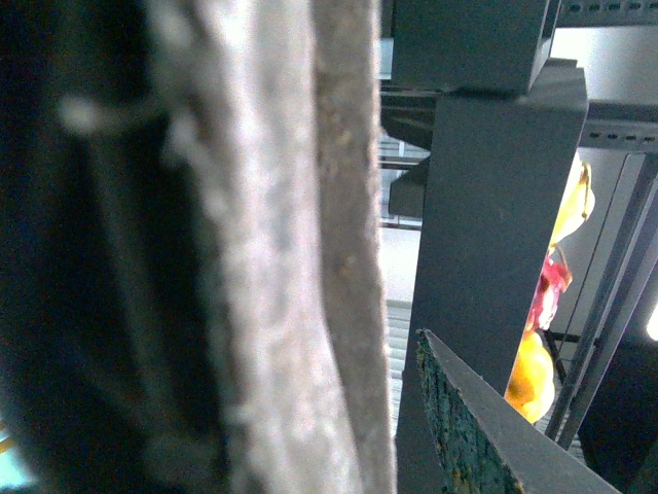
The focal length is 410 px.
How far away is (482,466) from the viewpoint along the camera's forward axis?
0.225ft

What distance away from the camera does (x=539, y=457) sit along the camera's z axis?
2.47 inches

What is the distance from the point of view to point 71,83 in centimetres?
5.4

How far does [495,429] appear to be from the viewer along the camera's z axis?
0.068 metres

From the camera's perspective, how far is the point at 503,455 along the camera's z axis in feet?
0.207
